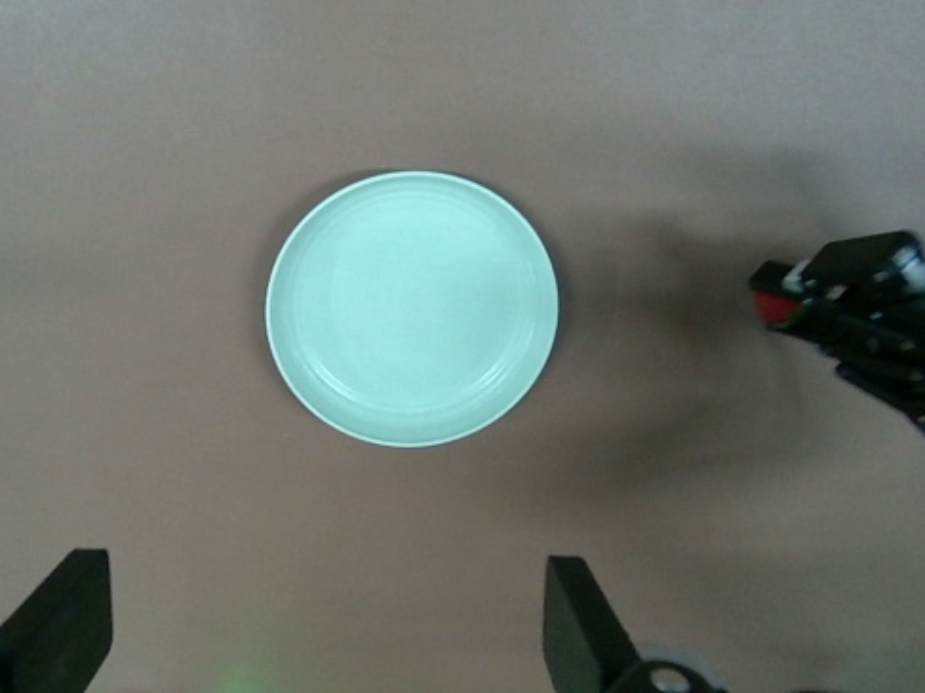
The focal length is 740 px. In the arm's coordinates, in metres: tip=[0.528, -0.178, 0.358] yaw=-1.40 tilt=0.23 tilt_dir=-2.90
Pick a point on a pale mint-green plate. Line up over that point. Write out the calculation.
Pale mint-green plate: at (413, 299)
Going straight down, the gripper lands at: (350, 247)
Offset right in the image ≈ 0.043 m
Offset up in the image ≈ -0.038 m
Image right, in the arm's axes = (cos(yaw), sin(yaw)) = (cos(-1.40), sin(-1.40)) = (0.170, -0.985)
Image up, in the arm's axes = (-sin(yaw), cos(yaw)) = (0.985, 0.170)
Move = offset right * image right + offset up * image up = 0.043 * (0.170, -0.985) + (-0.038) * (0.985, 0.170) = (-0.030, -0.049) m
Target = tip + move = (0.528, -0.178) + (-0.030, -0.049) = (0.498, -0.227) m
Length of the move = sqrt((-0.030)^2 + (-0.049)^2) = 0.057 m
Already lined up (within 0.02 m)? 0.057 >= 0.02, so no
